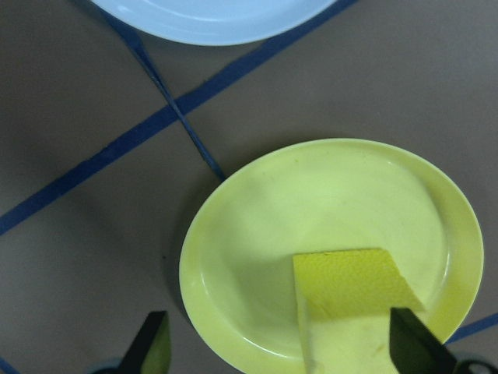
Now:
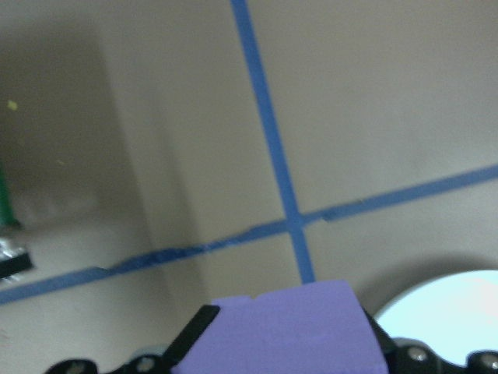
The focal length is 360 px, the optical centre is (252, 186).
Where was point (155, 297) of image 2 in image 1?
out of view
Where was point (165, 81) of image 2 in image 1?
out of view
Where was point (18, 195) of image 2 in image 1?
out of view
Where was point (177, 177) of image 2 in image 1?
out of view
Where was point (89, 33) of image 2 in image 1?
out of view
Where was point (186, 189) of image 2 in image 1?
out of view
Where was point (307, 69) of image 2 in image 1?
out of view
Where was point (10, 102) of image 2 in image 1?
out of view
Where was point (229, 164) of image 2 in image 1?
out of view
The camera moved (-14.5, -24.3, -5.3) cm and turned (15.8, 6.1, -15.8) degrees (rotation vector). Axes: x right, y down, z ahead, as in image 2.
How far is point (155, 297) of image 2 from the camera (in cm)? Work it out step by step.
Same point in image 1: out of view, so can't triangulate
Depth ≈ 25.6 cm
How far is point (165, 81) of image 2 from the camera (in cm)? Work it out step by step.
Same point in image 1: out of view, so can't triangulate
Depth ≈ 23.9 cm
